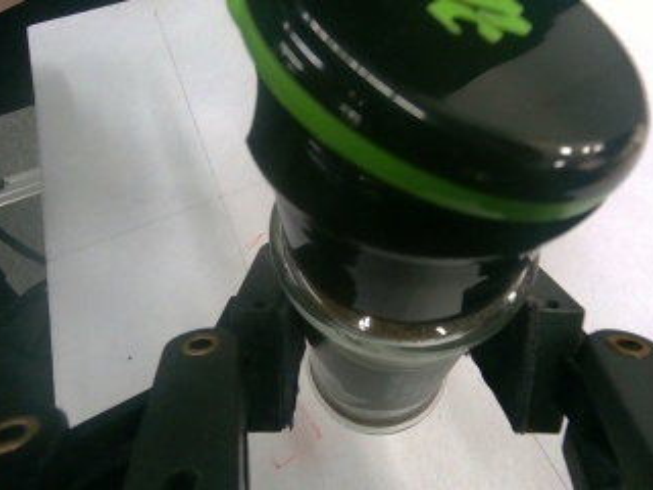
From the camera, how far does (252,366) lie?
75mm

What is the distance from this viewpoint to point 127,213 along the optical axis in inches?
10.94

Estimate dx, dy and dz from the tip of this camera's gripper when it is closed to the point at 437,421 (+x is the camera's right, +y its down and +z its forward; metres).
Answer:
(0.036, 0.073, 0.084)

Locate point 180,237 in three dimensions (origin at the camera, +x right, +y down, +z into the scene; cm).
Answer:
(-8.5, -0.4, 26.4)

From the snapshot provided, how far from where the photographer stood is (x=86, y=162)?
0.304 metres

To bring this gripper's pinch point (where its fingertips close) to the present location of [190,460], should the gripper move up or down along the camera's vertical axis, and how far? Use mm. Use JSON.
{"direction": "down", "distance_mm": 17}

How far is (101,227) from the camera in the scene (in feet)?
0.898

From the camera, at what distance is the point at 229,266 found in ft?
0.821

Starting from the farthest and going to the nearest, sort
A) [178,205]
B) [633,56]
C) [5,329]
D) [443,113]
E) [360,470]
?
[5,329]
[633,56]
[178,205]
[360,470]
[443,113]

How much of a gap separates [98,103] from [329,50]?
34.6 cm

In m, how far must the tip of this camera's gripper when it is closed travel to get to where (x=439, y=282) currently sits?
0.054

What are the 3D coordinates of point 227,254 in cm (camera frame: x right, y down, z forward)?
(-5.6, 0.5, 25.5)

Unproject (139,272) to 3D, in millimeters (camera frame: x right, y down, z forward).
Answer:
(-105, 16, 254)

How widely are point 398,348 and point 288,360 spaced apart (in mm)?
22

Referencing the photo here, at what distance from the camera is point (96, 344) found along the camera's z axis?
0.235 m

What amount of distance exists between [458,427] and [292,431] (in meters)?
0.074

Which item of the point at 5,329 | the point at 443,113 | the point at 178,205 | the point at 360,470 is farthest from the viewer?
the point at 5,329

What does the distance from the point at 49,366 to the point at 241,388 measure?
0.282m

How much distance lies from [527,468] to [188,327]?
0.565ft

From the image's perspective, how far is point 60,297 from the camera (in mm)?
252

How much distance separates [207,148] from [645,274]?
26.9 centimetres

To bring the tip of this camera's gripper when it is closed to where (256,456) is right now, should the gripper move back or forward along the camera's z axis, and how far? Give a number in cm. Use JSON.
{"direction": "forward", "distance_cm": 8.6}

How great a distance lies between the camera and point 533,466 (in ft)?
0.599

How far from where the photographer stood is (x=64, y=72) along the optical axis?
14.06 inches

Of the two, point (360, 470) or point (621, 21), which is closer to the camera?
point (360, 470)

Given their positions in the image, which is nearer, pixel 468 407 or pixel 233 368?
pixel 233 368

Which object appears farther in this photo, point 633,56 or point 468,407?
point 633,56
